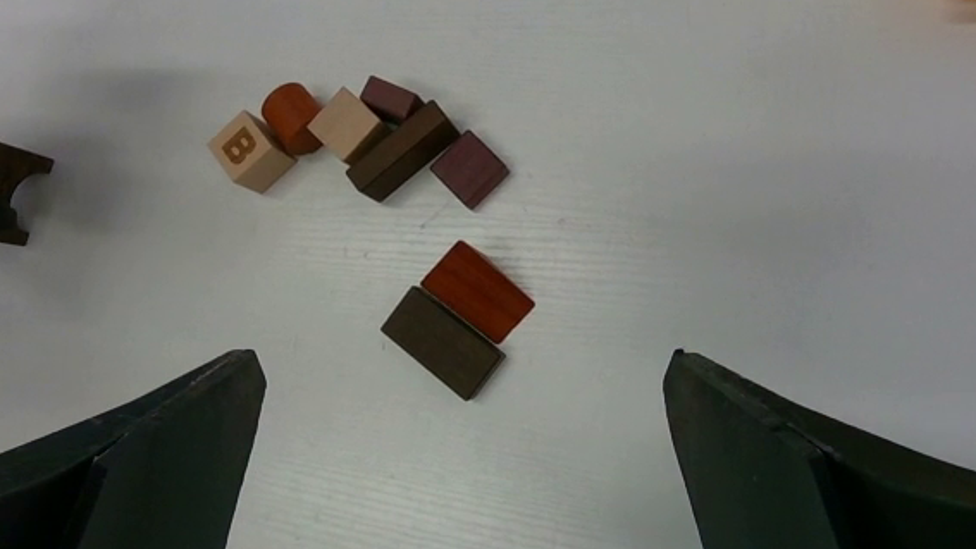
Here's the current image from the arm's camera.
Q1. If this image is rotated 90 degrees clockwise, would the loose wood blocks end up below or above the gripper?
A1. above

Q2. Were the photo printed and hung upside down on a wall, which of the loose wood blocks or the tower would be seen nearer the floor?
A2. the loose wood blocks

